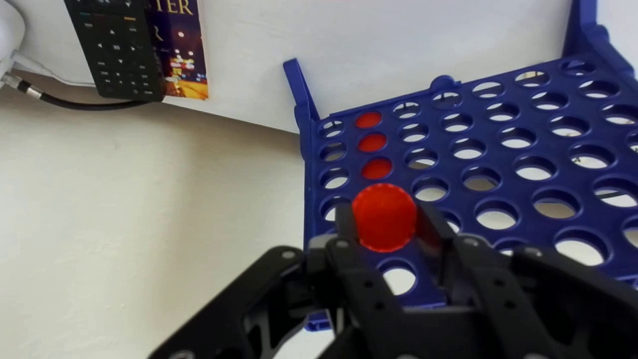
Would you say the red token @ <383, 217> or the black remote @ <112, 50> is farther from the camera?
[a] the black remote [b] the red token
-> a
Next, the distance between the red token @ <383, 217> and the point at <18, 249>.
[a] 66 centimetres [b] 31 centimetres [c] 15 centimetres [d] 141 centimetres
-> b
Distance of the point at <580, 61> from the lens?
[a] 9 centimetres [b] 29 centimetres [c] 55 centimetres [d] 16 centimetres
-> b
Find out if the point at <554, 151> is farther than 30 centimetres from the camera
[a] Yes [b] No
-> b
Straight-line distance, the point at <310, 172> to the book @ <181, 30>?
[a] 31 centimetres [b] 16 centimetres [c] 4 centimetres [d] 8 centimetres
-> b
